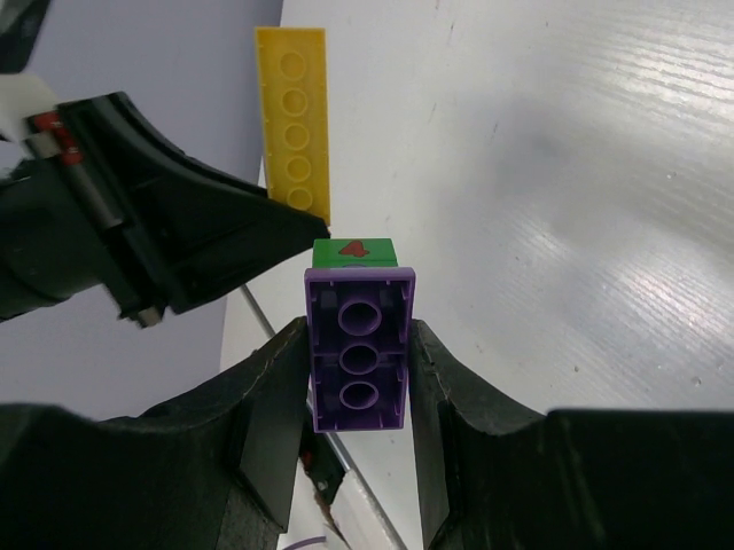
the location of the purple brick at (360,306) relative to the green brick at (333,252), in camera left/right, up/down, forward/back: 0.9 centimetres to the right, 1.7 centimetres down and 0.8 centimetres back
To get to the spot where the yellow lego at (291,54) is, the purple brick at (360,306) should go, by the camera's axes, 3.3 centimetres to the left, 10.8 centimetres up and 5.7 centimetres forward.
